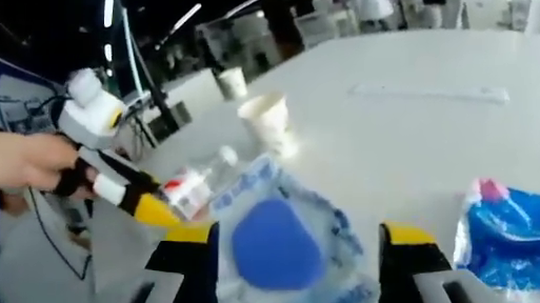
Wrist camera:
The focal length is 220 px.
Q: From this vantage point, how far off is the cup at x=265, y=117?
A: 262 mm
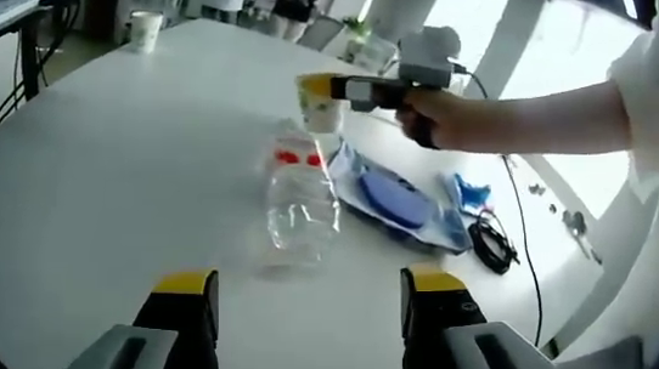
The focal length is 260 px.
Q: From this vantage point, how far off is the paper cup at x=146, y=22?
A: 389 mm
